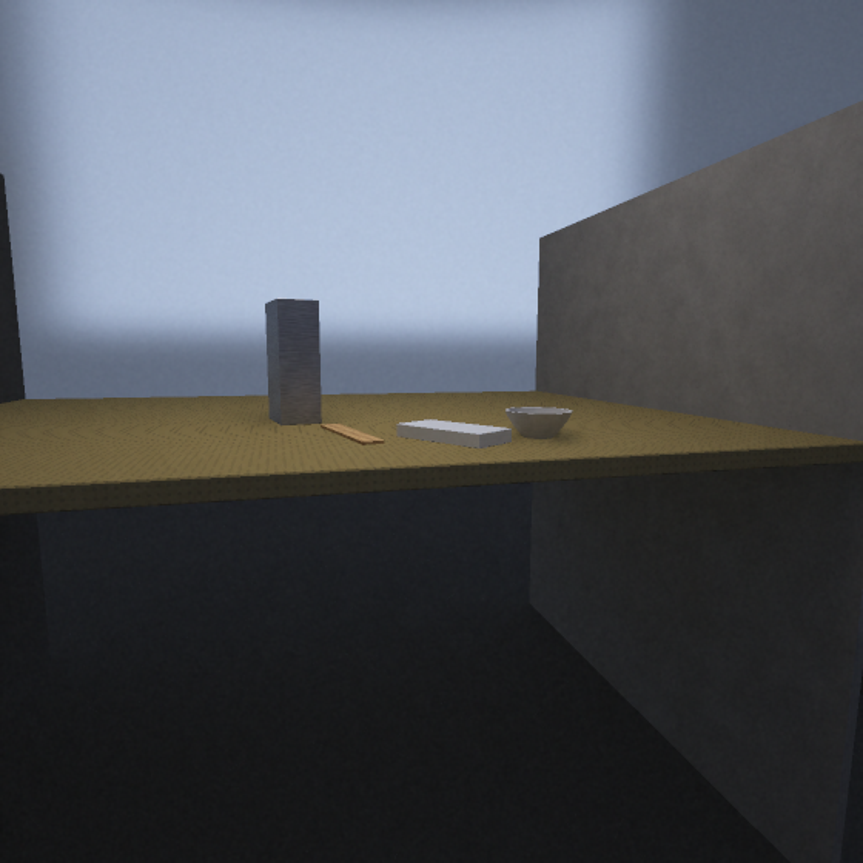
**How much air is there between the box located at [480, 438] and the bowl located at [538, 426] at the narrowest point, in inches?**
~1.2 in.

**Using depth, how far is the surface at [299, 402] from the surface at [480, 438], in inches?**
~15.9 in.

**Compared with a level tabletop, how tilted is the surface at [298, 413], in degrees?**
~90 degrees.

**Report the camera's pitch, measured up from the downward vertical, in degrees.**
~82 degrees.

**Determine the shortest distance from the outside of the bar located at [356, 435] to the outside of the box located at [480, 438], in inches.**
~1.7 in.

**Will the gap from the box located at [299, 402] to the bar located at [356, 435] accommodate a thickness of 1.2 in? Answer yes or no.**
Yes.

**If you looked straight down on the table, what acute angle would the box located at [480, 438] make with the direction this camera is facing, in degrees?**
~48 degrees.

